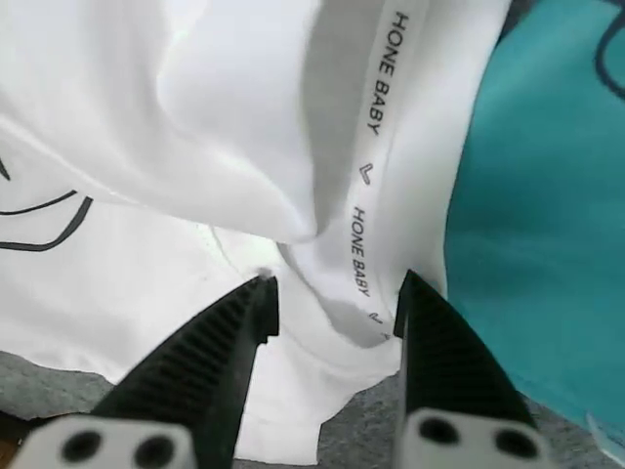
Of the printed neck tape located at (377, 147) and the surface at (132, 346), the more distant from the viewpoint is the surface at (132, 346).
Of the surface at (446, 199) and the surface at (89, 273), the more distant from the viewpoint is the surface at (89, 273).
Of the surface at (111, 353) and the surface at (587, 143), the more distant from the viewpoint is the surface at (111, 353).
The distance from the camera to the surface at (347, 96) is 5 in.
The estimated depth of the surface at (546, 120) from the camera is 4 in.
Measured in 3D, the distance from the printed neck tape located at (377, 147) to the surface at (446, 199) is 1 in.
